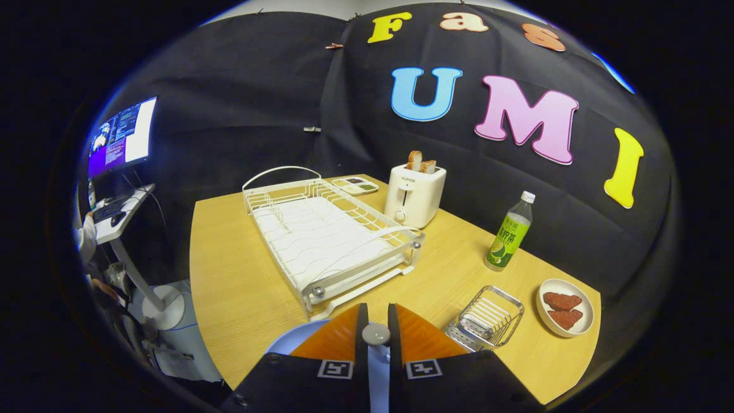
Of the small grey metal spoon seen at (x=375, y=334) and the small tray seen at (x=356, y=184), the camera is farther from the small tray.
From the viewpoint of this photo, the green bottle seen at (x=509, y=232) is 35 centimeters away.
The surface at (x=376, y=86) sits 80 centimeters from the camera.
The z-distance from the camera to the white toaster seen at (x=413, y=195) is 48 centimeters.
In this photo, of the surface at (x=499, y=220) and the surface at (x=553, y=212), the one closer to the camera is the surface at (x=553, y=212).
